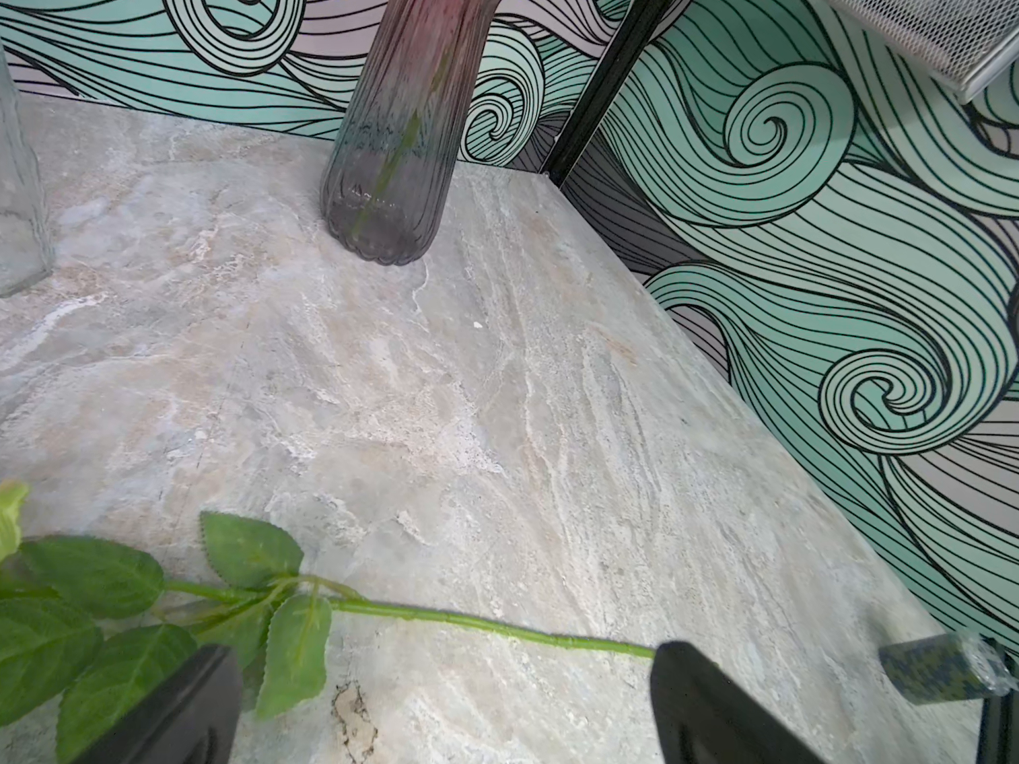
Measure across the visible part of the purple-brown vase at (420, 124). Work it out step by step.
Real size ≈ 8.4 cm
Edges: (349, 104), (461, 136)
Size in pixels = √((461 − 349)² + (136 − 104)²) = 116 px
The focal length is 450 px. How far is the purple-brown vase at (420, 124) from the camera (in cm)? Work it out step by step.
Distance = focal length × real size ÷ size in pixels = 450 × 8.4 ÷ 116 = 32.6 cm
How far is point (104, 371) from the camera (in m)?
0.24
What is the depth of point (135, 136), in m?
0.35
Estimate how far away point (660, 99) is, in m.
0.59
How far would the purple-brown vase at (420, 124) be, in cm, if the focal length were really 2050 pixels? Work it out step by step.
Distance = focal length × real size ÷ size in pixels = 2050 × 8.4 ÷ 116 = 148.4 cm
